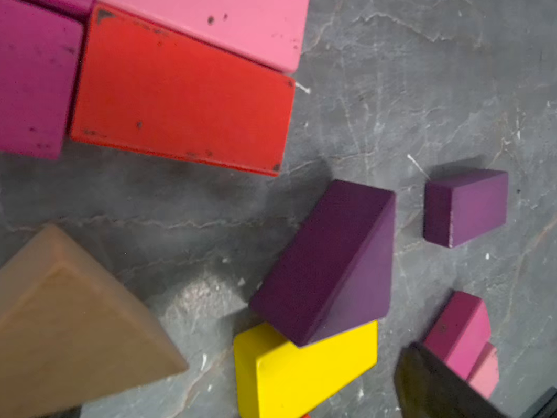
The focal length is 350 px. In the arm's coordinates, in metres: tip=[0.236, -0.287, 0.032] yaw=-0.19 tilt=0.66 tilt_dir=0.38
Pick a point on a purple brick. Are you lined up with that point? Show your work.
Purple brick: at (322, 294)
Going straight down, the gripper lands at: (195, 314)
Gap right in the image ≈ 0.031 m
Gap up in the image ≈ 0.008 m
Image right, in the arm's axes = (cos(yaw), sin(yaw)) = (cos(-0.19), sin(-0.19)) = (0.982, -0.189)
Image up, in the arm's axes = (-sin(yaw), cos(yaw)) = (0.189, 0.982)
Move = gap right × image right + gap up × image up = 0.031 × (0.982, -0.189) + 0.008 × (0.189, 0.982) = (0.032, 0.002) m
Target = tip + move = (0.236, -0.287) + (0.032, 0.002) = (0.268, -0.285) m
Length of the move = √(0.032² + 0.002²) = 0.032 m
Lined up (within 0.02 m)? 0.032 ≥ 0.02, so no
